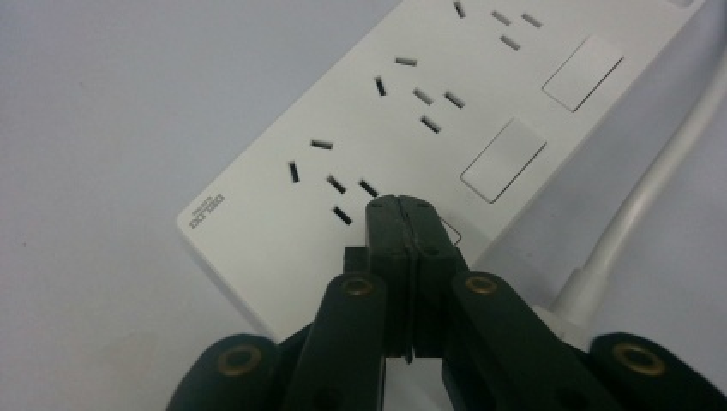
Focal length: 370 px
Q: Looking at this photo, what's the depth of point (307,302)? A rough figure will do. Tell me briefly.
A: Approximately 117 millimeters.
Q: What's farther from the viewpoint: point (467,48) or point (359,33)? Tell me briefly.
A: point (359,33)
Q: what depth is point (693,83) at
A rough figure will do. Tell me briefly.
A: Roughly 150 millimeters.
